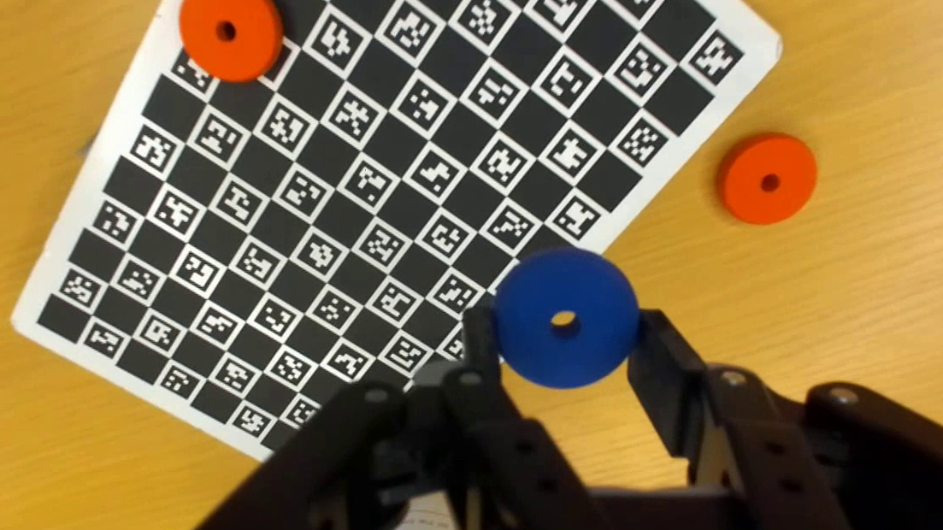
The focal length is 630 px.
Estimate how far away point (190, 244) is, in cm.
27.7
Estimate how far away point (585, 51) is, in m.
0.238
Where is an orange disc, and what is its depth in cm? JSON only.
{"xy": [230, 19], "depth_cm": 22.8}
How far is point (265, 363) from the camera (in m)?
0.302
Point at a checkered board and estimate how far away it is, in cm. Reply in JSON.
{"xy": [314, 205], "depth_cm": 26.7}
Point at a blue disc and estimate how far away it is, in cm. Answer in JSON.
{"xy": [564, 355], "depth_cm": 16.3}
